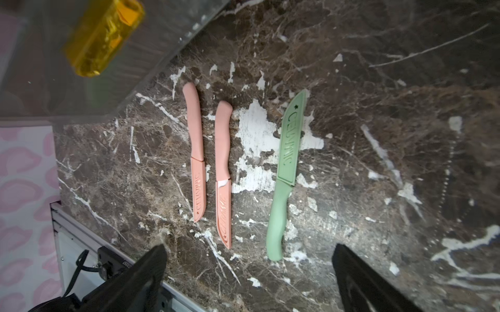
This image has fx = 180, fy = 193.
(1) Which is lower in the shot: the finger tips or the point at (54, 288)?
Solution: the point at (54, 288)
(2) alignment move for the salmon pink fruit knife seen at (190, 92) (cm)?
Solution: 7.0 left / 5.9 up
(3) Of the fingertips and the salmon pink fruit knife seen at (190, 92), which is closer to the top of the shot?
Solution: the salmon pink fruit knife seen at (190, 92)
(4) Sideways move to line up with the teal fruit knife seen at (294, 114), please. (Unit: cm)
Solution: 4.3 right
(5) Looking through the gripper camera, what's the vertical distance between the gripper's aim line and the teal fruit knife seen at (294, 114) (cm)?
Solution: 4.7 up
